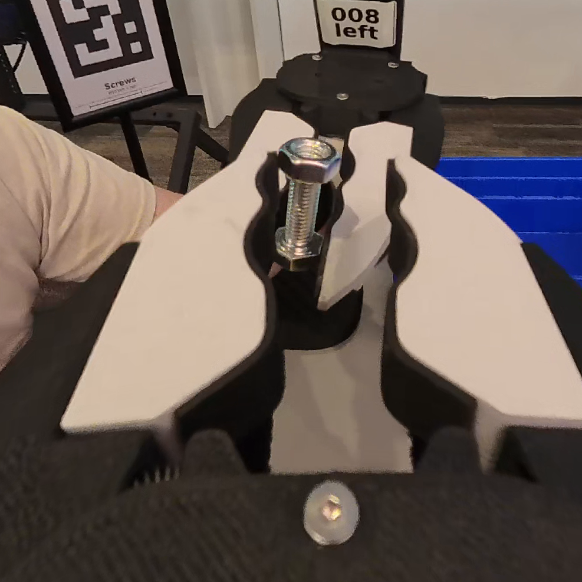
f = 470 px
[INFO] d(the surface at (411, 20), the surface at (10, 256)) (mm): 2643
[INFO] the surface at (514, 571) to the surface at (173, 432) dist (mm): 43
[INFO] camera depth of the surface at (92, 230) (mm): 431
[INFO] the surface at (411, 20) z-depth (mm): 2369
[INFO] farther from lens, the surface at (253, 0) or the surface at (10, 256): surface at (253, 0)
[INFO] the surface at (514, 571) depth estimate (mm): 52
[INFO] the surface at (536, 420) camera distance (mm): 66
